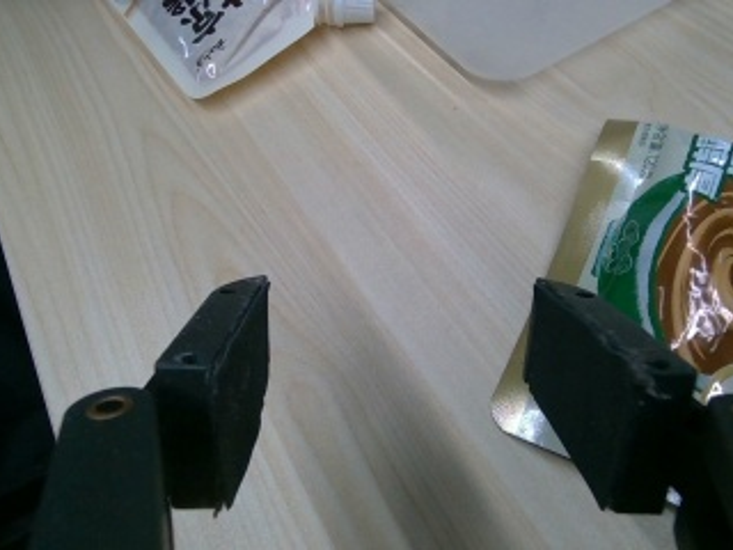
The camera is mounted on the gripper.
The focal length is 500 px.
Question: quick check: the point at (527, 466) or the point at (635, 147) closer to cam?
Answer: point at (527, 466)

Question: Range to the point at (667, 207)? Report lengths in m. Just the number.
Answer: 0.152

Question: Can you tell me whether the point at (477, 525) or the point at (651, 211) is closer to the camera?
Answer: point at (477, 525)

